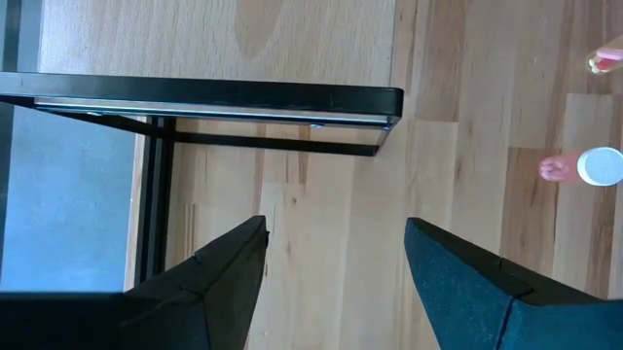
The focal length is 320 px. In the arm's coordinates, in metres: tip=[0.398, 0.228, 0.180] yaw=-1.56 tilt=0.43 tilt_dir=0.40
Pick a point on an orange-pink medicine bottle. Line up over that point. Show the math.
Orange-pink medicine bottle: pixel (591, 166)
Where the gripper would land: (360, 206)
Gap right in the picture ~ 0.159 m
Gap up in the picture ~ 0.029 m
Picture right, in the arm's axes = (cos(yaw), sin(yaw)) = (cos(-1.56), sin(-1.56)) = (0.011, -1.000)
Picture up, in the arm's axes = (-sin(yaw), cos(yaw)) = (1.000, 0.011)
Move = gap right * picture right + gap up * picture up = 0.159 * (0.011, -1.000) + 0.029 * (1.000, 0.011) = (0.031, -0.159) m
New position = tip + move = (0.398, 0.228) + (0.031, -0.159) = (0.429, 0.069) m
Distance to move = sqrt(0.031**2 + (-0.159)**2) = 0.162 m
Lined up before the move (within 0.02 m)? 0.162 >= 0.02, so no
